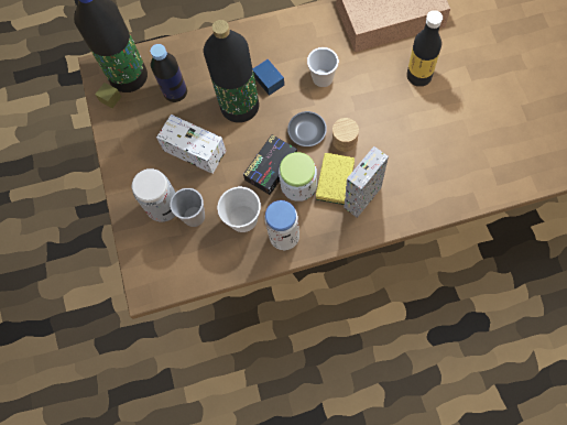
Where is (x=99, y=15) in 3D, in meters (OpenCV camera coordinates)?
(-0.351, -0.377, 1.339)

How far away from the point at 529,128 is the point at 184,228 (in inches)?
31.38

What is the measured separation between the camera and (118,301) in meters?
2.081

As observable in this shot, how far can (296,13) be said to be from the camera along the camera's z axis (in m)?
1.629

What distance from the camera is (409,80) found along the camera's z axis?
155.5 centimetres

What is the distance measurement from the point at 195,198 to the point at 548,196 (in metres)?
0.764

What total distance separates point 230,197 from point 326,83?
0.351 meters

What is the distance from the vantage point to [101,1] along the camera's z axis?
133.8cm

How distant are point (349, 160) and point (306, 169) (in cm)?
12.7

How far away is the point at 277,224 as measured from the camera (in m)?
1.310

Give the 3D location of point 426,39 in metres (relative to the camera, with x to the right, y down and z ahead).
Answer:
(0.297, -0.361, 1.391)

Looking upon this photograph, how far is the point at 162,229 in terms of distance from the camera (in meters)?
1.474

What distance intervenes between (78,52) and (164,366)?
109.6cm

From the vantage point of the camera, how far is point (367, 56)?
1.582 m

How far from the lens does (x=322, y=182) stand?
4.796 ft

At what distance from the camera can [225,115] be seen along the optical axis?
1.534 meters

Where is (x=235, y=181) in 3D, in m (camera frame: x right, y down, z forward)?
(-0.104, -0.069, 1.500)
